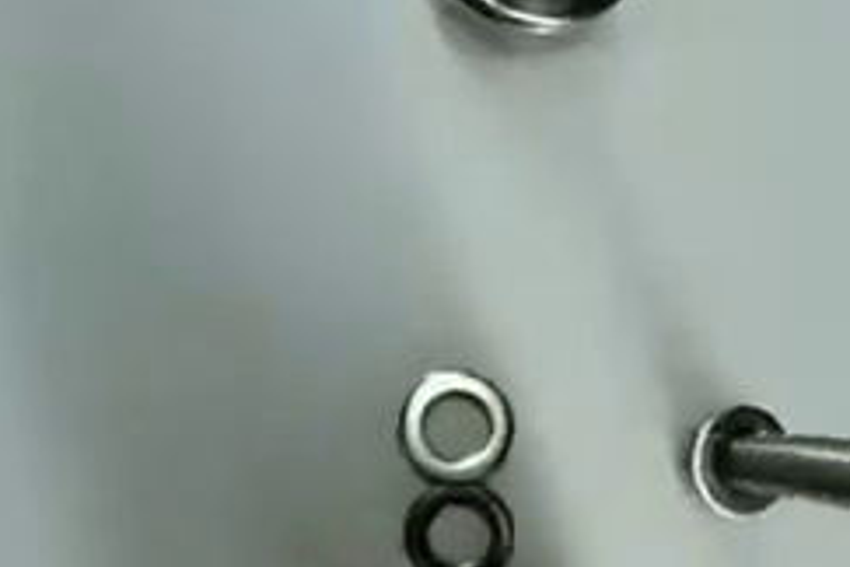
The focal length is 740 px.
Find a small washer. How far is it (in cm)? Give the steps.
Location: (452, 383)
Opposite edges: (400, 427), (512, 427)
Apparent span = 512 - 400 = 112 px
Actual span: about 1.9 cm
Distance = focal length * actual span / apparent span = 740 * 1.9 / 112 = 12.6 cm
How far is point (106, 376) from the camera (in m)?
0.13
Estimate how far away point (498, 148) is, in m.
0.14
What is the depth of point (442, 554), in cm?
12.7
